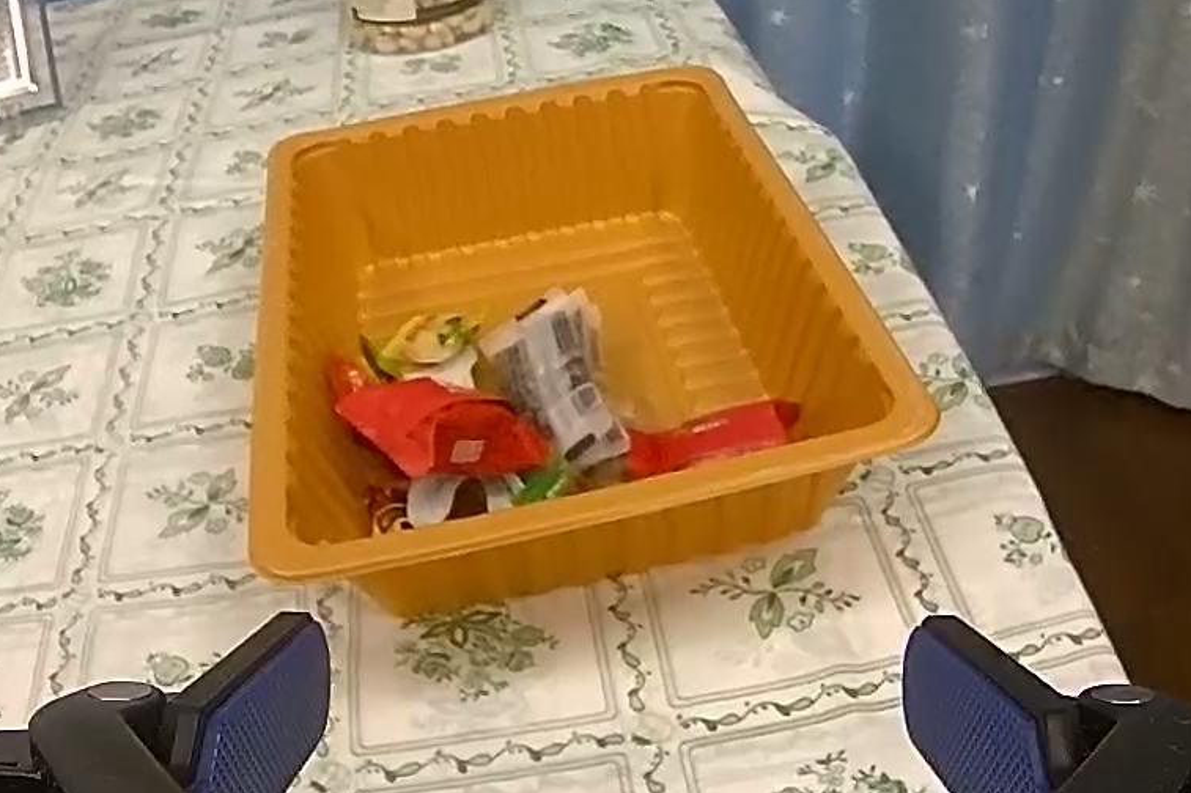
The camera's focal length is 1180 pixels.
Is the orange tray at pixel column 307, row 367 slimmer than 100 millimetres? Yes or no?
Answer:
no
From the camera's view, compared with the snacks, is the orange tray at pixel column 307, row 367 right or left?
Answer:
left
